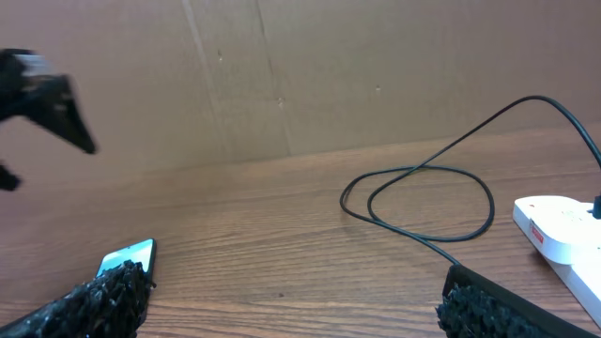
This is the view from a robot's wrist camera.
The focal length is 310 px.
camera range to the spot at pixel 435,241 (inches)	14
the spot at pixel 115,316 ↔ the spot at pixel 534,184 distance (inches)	19
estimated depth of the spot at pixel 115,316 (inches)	3
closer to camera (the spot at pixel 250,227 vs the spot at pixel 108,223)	spot at pixel 250,227
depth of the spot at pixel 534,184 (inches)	16
